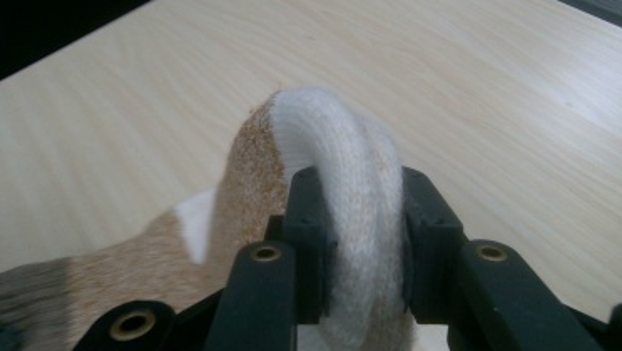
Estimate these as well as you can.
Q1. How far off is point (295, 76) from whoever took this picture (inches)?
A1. 13.2

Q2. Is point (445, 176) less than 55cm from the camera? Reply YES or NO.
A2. YES

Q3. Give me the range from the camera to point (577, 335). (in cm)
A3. 4.9

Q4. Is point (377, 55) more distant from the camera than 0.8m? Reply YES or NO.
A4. NO

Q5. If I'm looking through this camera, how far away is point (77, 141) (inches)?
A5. 12.9

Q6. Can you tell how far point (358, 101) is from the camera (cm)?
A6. 31.2

